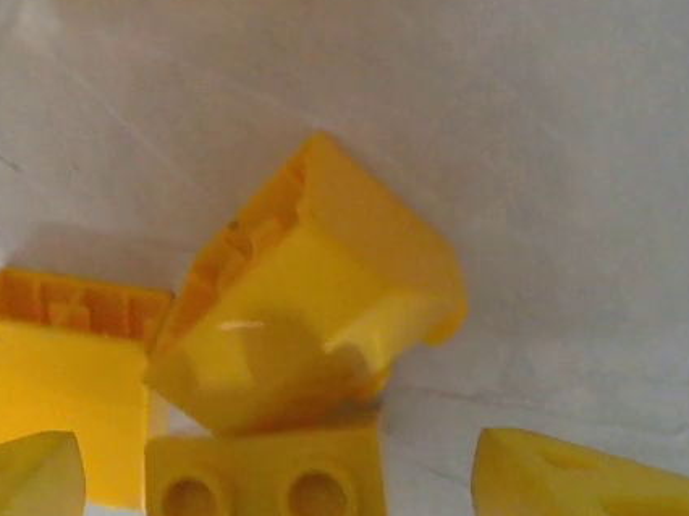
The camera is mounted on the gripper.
### what side of the yellow lego seen at (52,343) is the gripper on, horizontally speaking, in this image?
right

### Which side is the yellow lego seen at (52,343) on compared to the yellow brick seen at (296,309) in the image, right or left?
left

